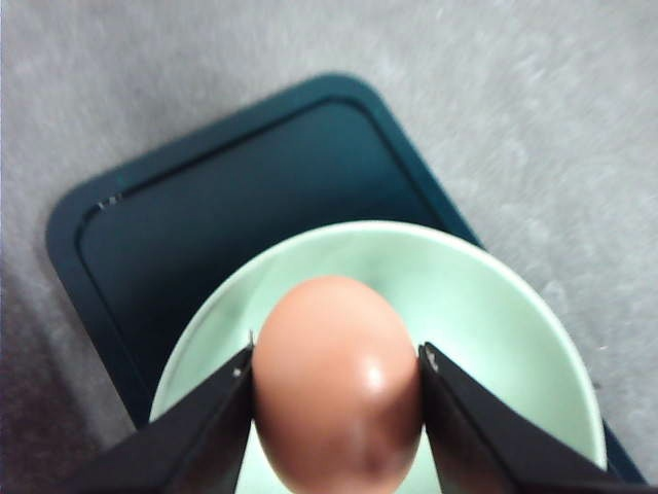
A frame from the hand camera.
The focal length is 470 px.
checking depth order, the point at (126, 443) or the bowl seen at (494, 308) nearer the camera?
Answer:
The point at (126, 443) is in front.
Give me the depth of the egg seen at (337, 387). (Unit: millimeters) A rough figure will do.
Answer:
Around 103 mm.
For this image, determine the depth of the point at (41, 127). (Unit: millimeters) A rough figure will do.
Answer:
Estimated at 214 mm.
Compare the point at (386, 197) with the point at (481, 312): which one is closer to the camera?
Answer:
The point at (481, 312) is closer.
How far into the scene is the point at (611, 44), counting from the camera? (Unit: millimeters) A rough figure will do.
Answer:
It's 268 mm away.
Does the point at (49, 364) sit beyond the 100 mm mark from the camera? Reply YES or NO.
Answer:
YES
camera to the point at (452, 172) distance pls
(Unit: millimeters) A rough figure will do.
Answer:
233 mm, roughly.
